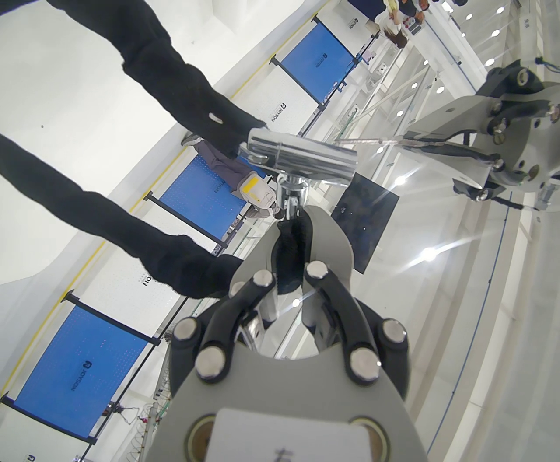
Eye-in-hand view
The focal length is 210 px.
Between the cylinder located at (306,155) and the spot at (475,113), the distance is 10 centimeters.
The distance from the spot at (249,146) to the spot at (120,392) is 391 centimeters.
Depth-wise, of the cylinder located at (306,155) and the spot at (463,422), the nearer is the cylinder located at (306,155).
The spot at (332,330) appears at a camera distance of 7 centimeters.
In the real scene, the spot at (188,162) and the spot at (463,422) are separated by 462 centimeters, point to point.
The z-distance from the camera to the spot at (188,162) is 281 centimeters.
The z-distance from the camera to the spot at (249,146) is 9 centimeters.
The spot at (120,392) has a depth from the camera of 237 centimeters.
